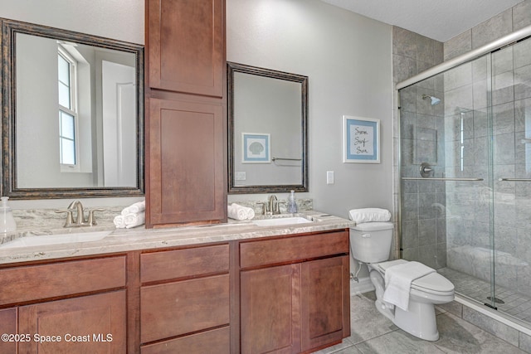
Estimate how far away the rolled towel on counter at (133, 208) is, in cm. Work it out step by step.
Edge pixels: (120, 212), (145, 205)
Actual size ≈ 15.4 cm
Apparent size = √((145 − 120)² + (212 − 205)²) = 26 px
Focal length ≈ 240 px
Distance = focal length × actual size ÷ apparent size = 240 × 15.4 ÷ 26 = 142.2 cm
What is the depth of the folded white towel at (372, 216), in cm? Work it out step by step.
Edge pixels: (348, 217), (391, 214)
Actual size ≈ 39.5 cm
Apparent size = √((391 − 348)² + (217 − 214)²) = 43 px
Distance = focal length × actual size ÷ apparent size = 240 × 39.5 ÷ 43 = 220.5 cm
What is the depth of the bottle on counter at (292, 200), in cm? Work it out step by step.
Edge pixels: (292, 189), (292, 214)
Actual size ≈ 19.7 cm
Apparent size = 214 − 189 = 25 px
Distance = focal length × actual size ÷ apparent size = 240 × 19.7 ÷ 25 = 189.1 cm
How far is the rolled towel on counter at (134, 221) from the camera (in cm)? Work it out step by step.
Edge pixels: (124, 222), (145, 218)
Actual size ≈ 12.8 cm
Apparent size = √((145 − 124)² + (222 − 218)²) = 21 px
Distance = focal length × actual size ÷ apparent size = 240 × 12.8 ÷ 21 = 146.3 cm
